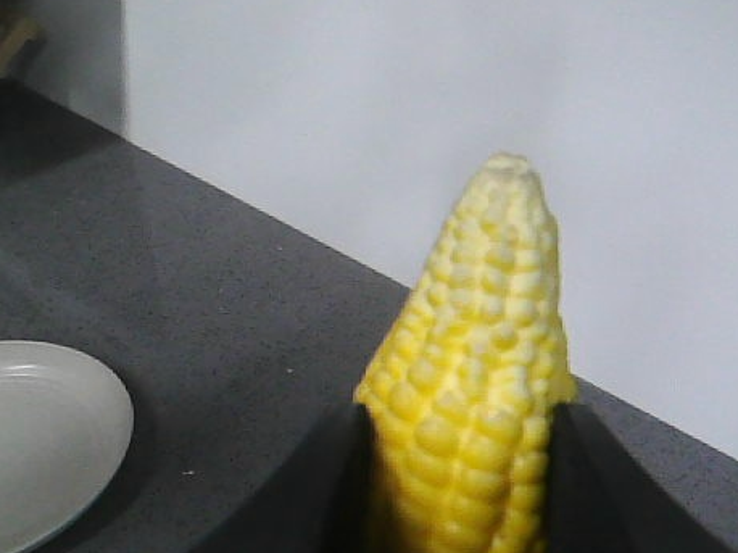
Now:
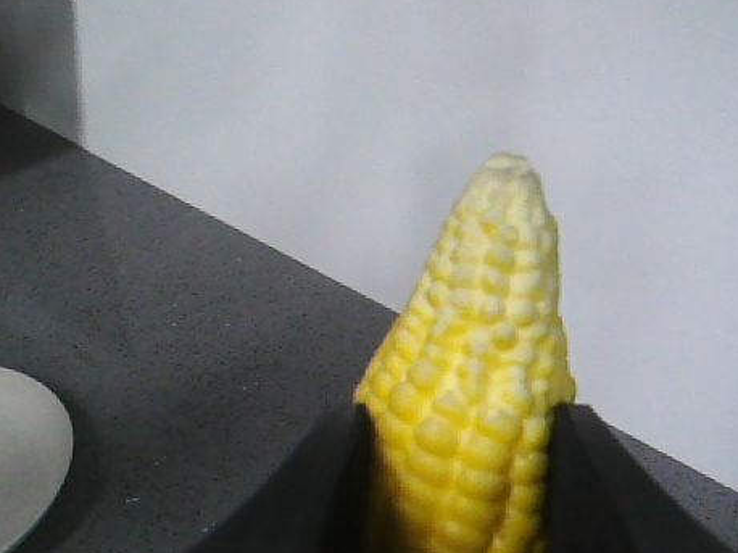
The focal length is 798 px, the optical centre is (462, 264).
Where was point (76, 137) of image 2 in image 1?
[119, 129]
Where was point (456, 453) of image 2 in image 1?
moved
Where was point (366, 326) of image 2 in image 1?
hidden
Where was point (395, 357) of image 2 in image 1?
moved
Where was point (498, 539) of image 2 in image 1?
on the gripper
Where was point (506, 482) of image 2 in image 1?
on the gripper
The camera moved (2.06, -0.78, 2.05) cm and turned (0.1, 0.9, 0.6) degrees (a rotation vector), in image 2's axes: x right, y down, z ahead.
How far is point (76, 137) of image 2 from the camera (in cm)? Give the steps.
Match in image 1: (119, 129)
Lens distortion: small
With the camera's turn undone = (119, 129) rotated by (-0.1, -0.9, -0.6) degrees = (103, 133)
Shift in x = 103 - 76 = 27 px
Pixels from centre = 103 - 462 = -359 px
Depth = (focal length × move right - pixels from centre × move ahead) / shift = (798 × 2.06 - (-359) × 2.05) / 27 = (1643.88 - (-735.95)) / 27 = 2379.83 / 27 = 88.1 cm
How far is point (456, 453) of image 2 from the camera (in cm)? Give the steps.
Match in image 1: it moved, so can't triangulate
Estimated depth ≈ 10.2 cm
